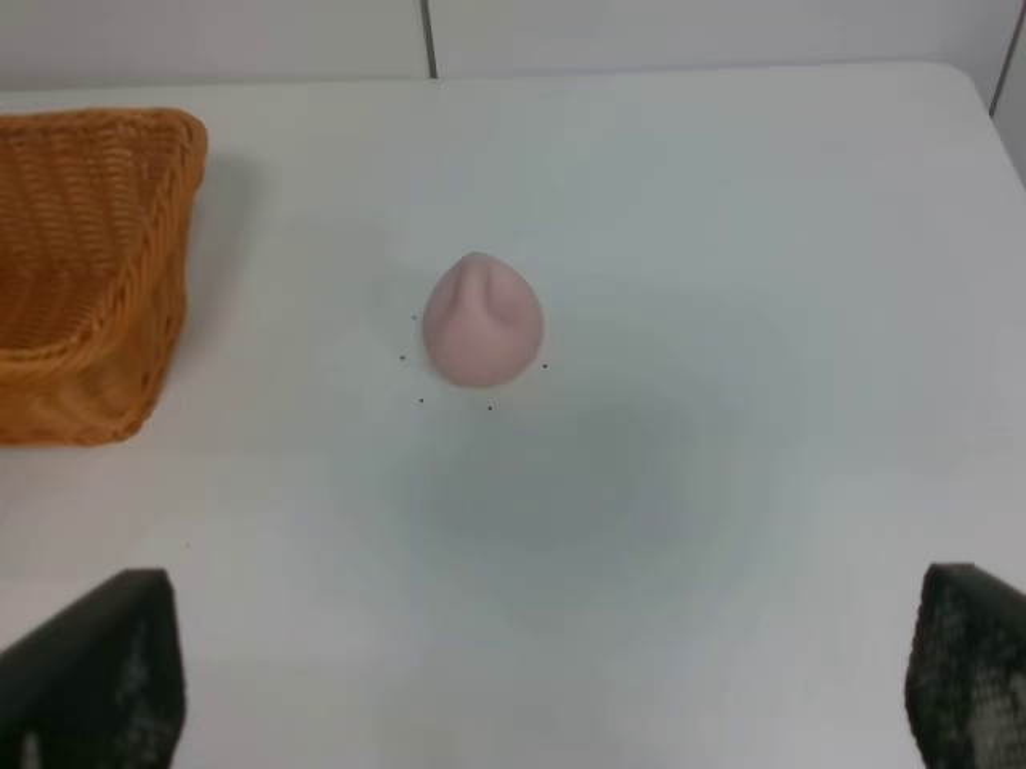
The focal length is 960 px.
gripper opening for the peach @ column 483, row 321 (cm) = 7
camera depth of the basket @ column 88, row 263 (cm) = 57
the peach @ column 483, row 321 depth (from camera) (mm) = 482
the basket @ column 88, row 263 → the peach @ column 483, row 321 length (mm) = 255
